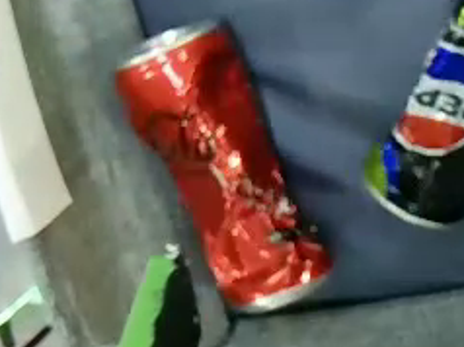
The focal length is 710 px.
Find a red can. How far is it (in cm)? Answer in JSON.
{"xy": [186, 86], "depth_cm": 28.3}
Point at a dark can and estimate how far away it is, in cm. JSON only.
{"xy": [427, 172], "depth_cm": 29.3}
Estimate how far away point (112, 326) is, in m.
0.30
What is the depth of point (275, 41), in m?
0.32
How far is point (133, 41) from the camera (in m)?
0.33
